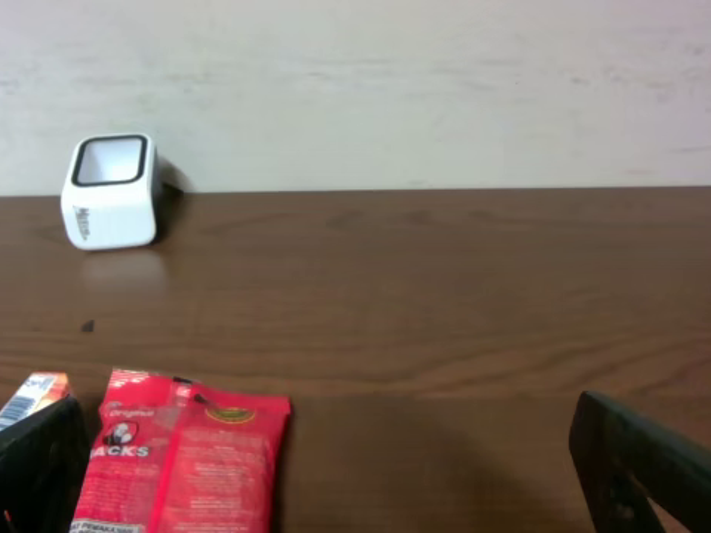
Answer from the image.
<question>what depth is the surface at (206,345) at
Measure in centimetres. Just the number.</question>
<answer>35.8</answer>
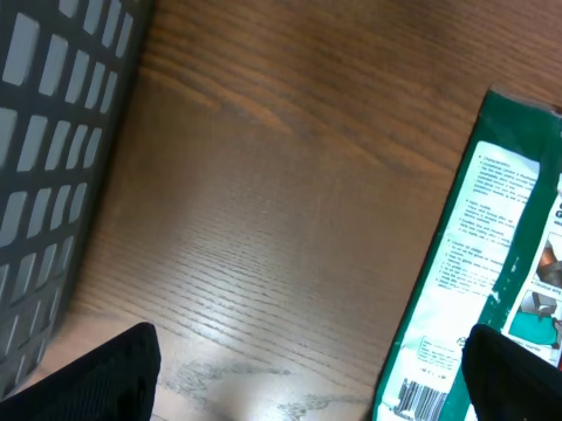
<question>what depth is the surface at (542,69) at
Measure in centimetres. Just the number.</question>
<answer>28.1</answer>
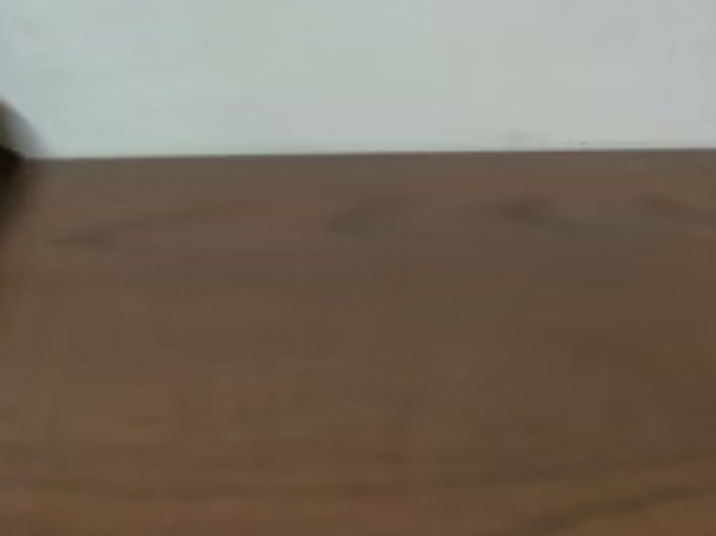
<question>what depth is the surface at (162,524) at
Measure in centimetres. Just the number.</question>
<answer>34.0</answer>
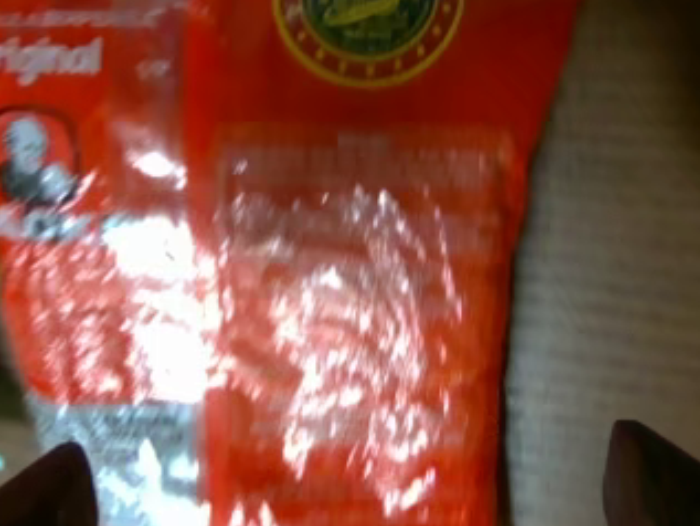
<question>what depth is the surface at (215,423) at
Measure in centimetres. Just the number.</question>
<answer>13.3</answer>
